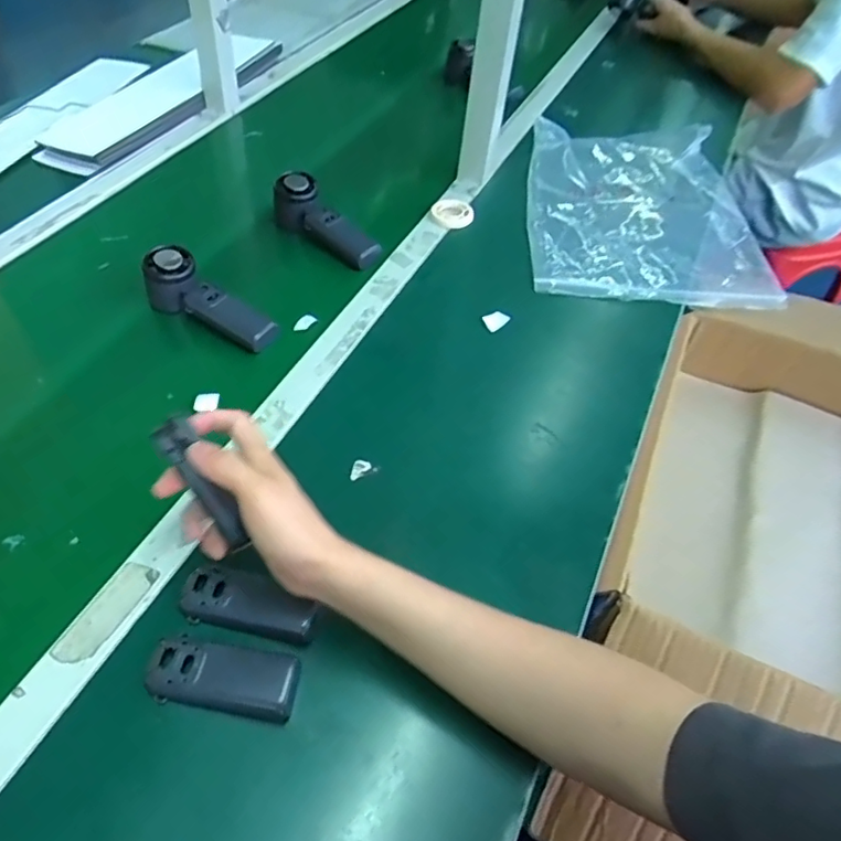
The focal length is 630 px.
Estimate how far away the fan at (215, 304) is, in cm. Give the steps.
Opposite edges: (144, 255), (260, 352)
True span ≈ 16.3 cm
Span in pixels = √((260 - 144)² + (352 - 255)²) = 151 px
Distance from the camera = focal length · true span / span in pixels = 630 · 16.3 / 151 = 68.0 cm
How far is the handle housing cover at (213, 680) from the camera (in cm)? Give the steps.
Opposite edges: (147, 665), (295, 694)
True span ≈ 10.7 cm
Span in pixels = √((295 - 147)² + (694 - 665)²) = 151 px
Distance from the camera = focal length · true span / span in pixels = 630 · 10.7 / 151 = 44.6 cm
